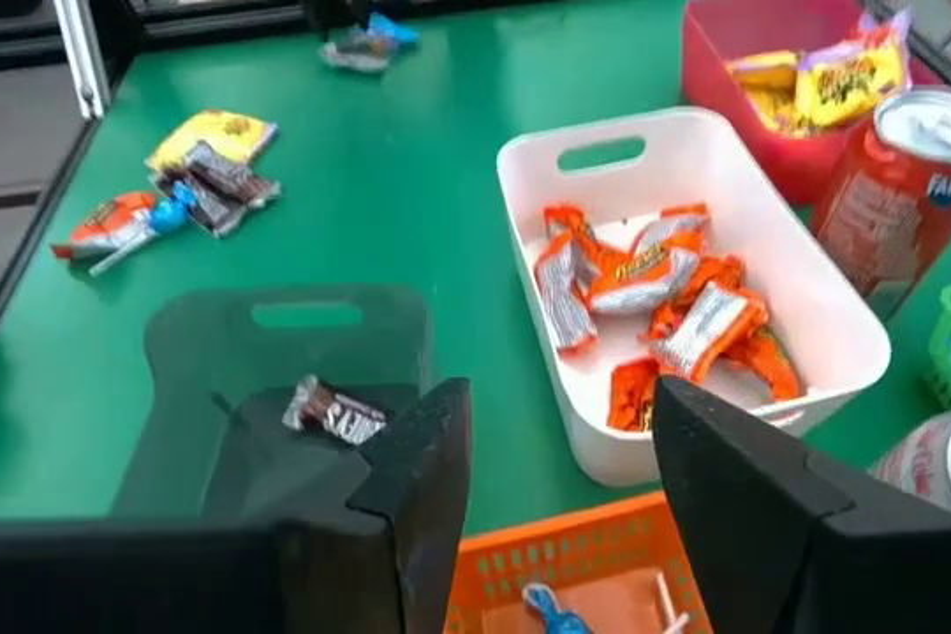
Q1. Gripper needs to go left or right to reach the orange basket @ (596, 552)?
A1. right

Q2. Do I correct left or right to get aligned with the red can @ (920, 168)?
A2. right

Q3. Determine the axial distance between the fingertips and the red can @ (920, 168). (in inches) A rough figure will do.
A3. 6

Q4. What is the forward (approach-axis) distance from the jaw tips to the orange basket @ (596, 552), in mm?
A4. 94

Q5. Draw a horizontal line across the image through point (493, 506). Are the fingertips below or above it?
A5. above

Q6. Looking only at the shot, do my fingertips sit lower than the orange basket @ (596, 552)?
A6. no

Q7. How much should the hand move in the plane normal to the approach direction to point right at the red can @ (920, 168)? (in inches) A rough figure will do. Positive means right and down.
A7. [7, -1]

